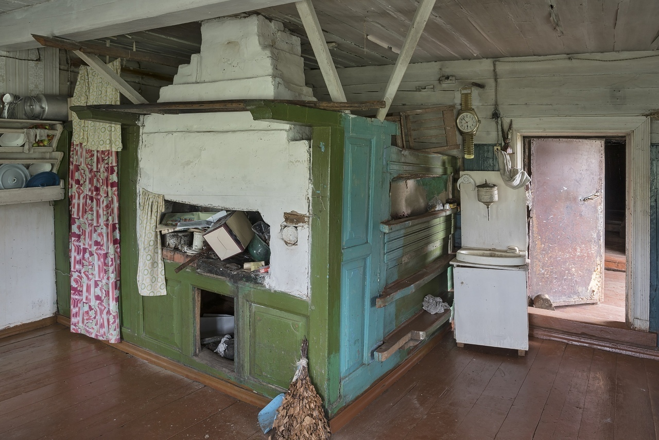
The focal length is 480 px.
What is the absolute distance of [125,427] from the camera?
10.5 ft

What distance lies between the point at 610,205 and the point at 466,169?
8381 millimetres

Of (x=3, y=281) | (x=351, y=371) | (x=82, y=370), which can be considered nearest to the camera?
(x=351, y=371)

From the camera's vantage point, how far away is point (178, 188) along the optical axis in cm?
381

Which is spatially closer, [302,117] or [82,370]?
[302,117]

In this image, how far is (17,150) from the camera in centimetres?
436

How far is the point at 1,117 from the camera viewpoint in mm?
4379

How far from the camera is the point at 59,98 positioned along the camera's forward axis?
15.3 ft

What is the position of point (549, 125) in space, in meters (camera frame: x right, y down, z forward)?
(2.18, -0.94, 4.77)

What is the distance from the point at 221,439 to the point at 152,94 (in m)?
3.81

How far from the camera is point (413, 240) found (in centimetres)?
432

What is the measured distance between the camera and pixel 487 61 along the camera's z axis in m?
4.91

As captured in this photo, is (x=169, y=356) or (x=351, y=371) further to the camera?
(x=169, y=356)

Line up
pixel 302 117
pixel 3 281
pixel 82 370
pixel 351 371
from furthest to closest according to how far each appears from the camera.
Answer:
1. pixel 3 281
2. pixel 82 370
3. pixel 351 371
4. pixel 302 117

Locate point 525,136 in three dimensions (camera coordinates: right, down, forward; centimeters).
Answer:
(215, -91, 525)

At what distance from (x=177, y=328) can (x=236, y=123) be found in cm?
180

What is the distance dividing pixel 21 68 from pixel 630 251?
605 cm

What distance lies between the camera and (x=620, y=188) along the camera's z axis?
11328 millimetres

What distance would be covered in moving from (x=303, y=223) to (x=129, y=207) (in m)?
1.97

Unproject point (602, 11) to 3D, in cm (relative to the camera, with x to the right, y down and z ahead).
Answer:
(189, -144, 333)

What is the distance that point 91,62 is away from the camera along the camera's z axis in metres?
3.82

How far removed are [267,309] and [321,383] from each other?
25.5 inches

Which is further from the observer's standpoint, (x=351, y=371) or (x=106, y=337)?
(x=106, y=337)
